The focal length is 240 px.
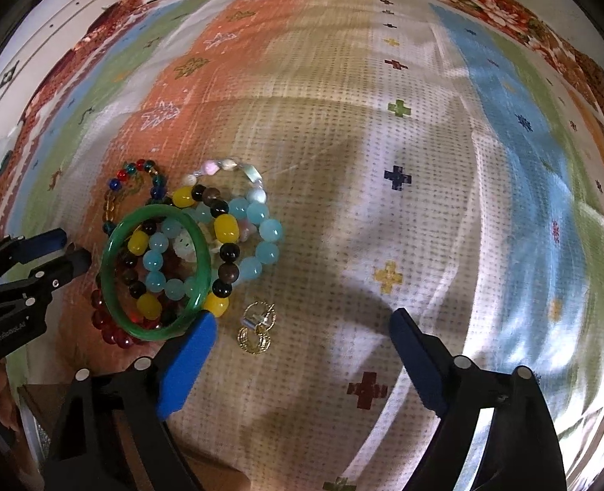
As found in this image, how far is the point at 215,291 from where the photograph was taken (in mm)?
107

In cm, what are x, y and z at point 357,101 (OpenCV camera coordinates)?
(3.7, -9.9, 14.3)

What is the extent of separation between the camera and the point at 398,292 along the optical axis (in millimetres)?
111

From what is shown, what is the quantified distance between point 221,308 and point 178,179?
0.090 metres

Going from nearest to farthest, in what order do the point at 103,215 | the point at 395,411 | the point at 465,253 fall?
the point at 395,411 → the point at 465,253 → the point at 103,215

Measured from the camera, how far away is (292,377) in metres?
0.106

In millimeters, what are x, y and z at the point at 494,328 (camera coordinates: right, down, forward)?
(110, 47, 102)

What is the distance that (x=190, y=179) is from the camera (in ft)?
0.447

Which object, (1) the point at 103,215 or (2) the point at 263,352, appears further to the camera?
(1) the point at 103,215

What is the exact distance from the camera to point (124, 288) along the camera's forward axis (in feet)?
0.359

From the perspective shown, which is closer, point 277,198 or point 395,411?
point 395,411

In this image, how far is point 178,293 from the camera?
11.1 cm

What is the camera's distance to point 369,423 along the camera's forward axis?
0.092 m

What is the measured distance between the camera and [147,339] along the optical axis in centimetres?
9.9

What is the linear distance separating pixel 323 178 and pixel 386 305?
7.4cm

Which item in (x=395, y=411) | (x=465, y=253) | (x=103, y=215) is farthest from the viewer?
(x=103, y=215)

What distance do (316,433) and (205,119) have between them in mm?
209

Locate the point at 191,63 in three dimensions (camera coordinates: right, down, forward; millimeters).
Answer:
(-114, -187, 179)

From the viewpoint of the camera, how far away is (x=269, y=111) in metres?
0.146

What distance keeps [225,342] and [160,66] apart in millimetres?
294

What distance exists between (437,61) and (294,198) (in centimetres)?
20.9

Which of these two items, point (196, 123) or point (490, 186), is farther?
point (196, 123)

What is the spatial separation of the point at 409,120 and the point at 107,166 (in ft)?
0.777
